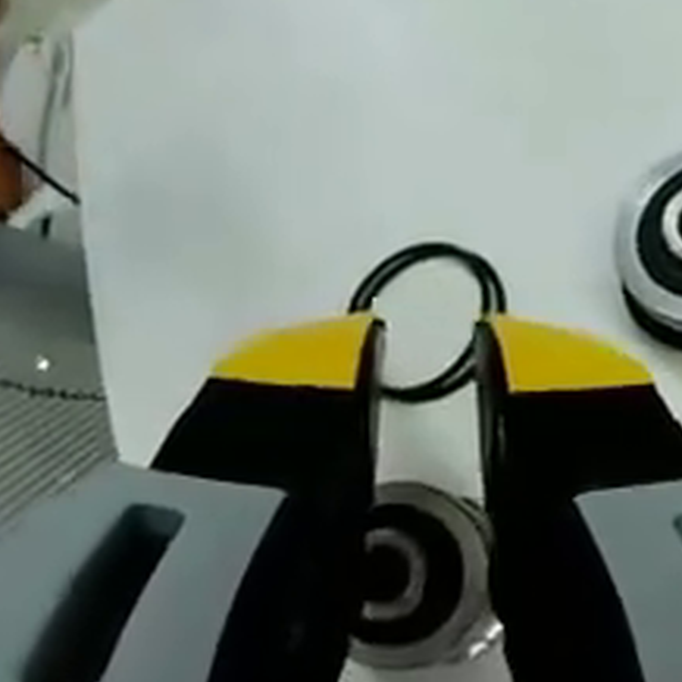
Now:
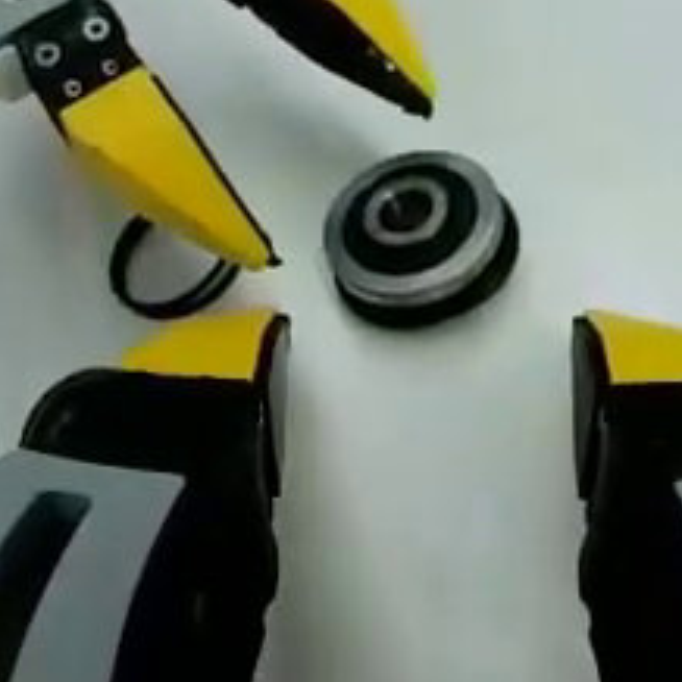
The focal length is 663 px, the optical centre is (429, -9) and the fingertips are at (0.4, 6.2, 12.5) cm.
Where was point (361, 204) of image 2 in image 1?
[657, 210]
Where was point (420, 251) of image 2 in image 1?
out of view
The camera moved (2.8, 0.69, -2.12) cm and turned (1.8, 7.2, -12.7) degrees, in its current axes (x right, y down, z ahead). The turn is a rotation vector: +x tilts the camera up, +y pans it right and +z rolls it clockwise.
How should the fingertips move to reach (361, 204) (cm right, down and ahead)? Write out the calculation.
In image 1: (657, 210)
Lens distortion: too large to triangulate
Depth by eye ≈ 14.8 cm
Right of the camera ≈ -1.6 cm
Down from the camera ≈ 5.0 cm
Offset = (right, down, depth) − fingertips = (-1.6, 5.0, 14.8) − (0.4, 6.2, 12.5) = (-2.0, -1.2, 2.3) cm
Between the fingers? no
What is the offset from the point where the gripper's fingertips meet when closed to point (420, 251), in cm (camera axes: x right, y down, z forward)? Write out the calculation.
In image 1: out of view, so can't triangulate
Depth by eye ≈ 13.4 cm
Right of the camera ≈ -0.2 cm
Down from the camera ≈ 5.6 cm
Offset = (right, down, depth) − fingertips = (-0.2, 5.6, 13.4) − (0.4, 6.2, 12.5) = (-0.6, -0.6, 0.9) cm
Between the fingers? maybe
